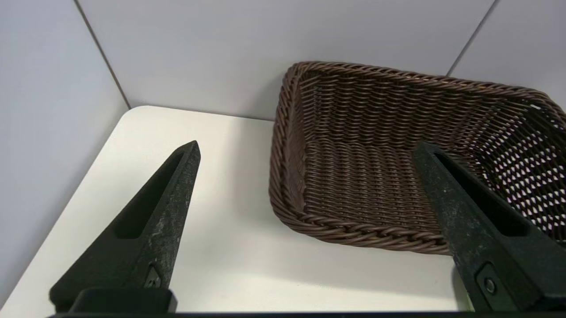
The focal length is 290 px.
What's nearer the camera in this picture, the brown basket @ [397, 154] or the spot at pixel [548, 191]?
The spot at pixel [548, 191]

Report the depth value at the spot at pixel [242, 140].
0.380 m

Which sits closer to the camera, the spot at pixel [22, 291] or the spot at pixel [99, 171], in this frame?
The spot at pixel [22, 291]

